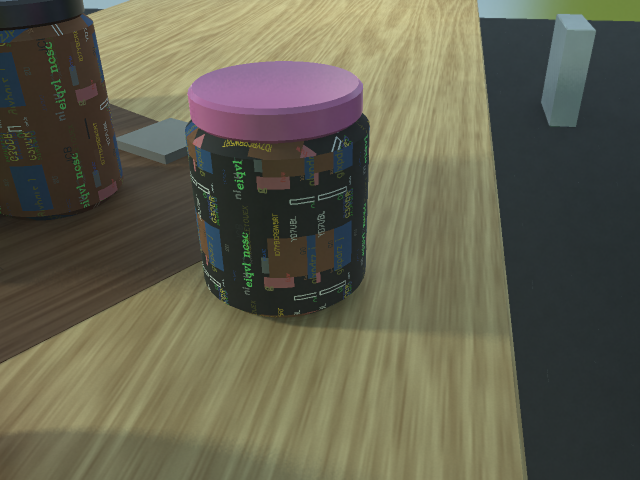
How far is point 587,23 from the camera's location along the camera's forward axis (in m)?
2.31

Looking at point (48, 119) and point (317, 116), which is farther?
point (48, 119)

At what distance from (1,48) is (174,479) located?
0.25 m

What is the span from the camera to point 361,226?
292mm

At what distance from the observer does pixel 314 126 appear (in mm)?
248

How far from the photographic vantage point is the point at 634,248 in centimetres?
161.3

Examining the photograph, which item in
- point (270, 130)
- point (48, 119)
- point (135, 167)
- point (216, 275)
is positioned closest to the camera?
point (270, 130)

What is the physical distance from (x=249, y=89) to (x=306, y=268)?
0.08 m

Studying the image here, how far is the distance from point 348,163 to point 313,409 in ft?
0.35

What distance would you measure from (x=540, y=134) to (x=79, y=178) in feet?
7.39

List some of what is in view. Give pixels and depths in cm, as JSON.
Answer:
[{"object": "tile", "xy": [157, 141], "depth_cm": 48.2}]

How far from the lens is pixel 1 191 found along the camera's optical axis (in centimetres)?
37.1

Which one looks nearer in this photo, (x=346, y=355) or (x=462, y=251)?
(x=346, y=355)

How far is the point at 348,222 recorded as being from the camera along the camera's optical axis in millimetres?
279

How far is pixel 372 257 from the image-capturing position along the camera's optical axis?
1.124 ft

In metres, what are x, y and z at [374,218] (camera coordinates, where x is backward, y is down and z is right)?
(-0.383, -0.014, 0.035)

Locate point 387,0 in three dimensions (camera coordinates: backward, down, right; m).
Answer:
(-1.102, -0.439, 0.124)

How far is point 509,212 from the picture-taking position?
70.85 inches
